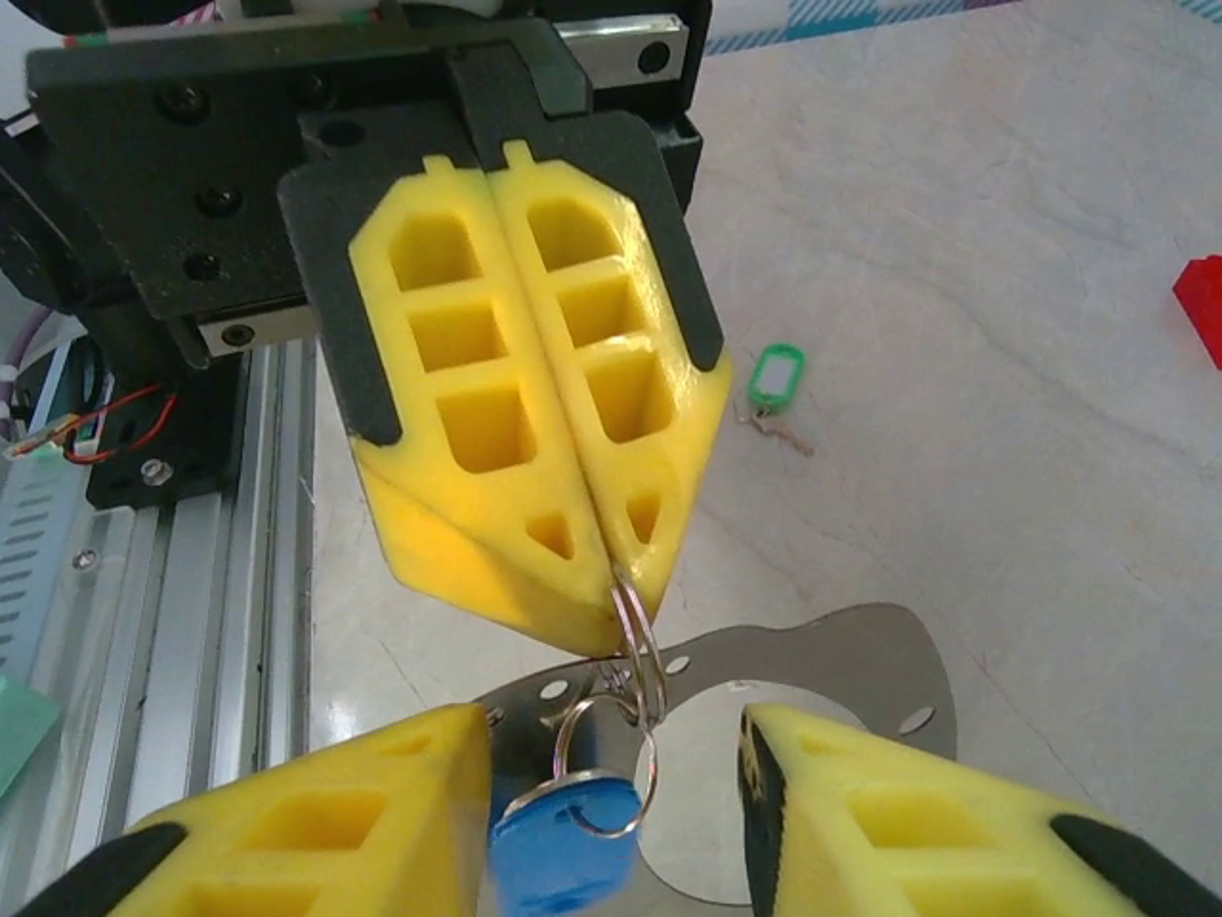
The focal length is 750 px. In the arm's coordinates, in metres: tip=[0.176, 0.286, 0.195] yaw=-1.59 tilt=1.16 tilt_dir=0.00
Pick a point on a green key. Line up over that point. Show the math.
Green key: at (772, 373)
Going straight down, the gripper lands: below the picture
Error right in the picture ~ 0.076 m
Error up in the picture ~ 0.246 m
Picture right, in the arm's axes = (cos(yaw), sin(yaw)) = (cos(-1.59), sin(-1.59)) = (-0.019, -1.000)
Picture up, in the arm's axes = (-sin(yaw), cos(yaw)) = (1.000, -0.019)
Move = error right * picture right + error up * picture up = 0.076 * (-0.019, -1.000) + 0.246 * (1.000, -0.019) = (0.245, -0.081) m
New position = tip + move = (0.176, 0.286) + (0.245, -0.081) = (0.421, 0.205) m
Distance to move = sqrt(0.245**2 + (-0.081)**2) = 0.258 m
Already lined up (within 0.02 m)? 0.258 >= 0.02, so no
